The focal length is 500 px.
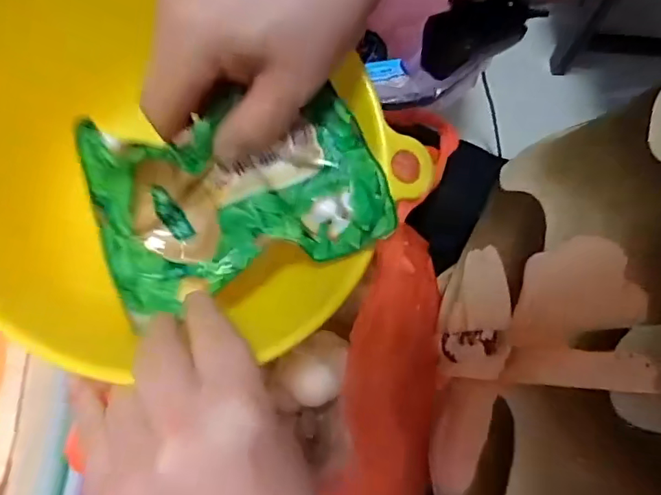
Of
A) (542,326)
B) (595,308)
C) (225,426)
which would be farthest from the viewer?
(542,326)

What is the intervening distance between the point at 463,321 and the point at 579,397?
0.090m

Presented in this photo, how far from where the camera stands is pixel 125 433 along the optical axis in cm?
18.9

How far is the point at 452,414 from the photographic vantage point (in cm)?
28.6

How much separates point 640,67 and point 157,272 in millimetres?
866

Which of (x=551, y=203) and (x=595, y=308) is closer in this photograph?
(x=595, y=308)

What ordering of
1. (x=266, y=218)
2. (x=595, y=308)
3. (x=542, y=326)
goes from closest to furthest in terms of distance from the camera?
(x=595, y=308), (x=542, y=326), (x=266, y=218)

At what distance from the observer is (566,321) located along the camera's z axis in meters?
0.226

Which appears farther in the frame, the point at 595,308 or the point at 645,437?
the point at 595,308

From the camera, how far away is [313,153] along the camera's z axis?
0.825 feet

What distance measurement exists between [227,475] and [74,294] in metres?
0.118

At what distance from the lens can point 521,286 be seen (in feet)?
0.845

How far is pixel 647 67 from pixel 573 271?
0.776 meters

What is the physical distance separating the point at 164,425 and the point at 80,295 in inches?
3.66

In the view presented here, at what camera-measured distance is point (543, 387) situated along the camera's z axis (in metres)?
0.229

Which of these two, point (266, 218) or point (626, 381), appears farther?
point (266, 218)

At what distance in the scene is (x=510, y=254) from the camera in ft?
0.880

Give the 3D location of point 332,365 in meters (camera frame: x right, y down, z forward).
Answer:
(0.001, 0.076, 0.322)

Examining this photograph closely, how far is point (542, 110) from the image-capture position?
0.886m

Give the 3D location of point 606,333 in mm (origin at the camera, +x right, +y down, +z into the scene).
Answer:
(114, 36, 207)

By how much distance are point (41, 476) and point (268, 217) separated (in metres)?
0.271

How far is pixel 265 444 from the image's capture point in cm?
17.4

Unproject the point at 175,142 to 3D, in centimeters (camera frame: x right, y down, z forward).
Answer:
(-7.2, -4.9, 23.4)
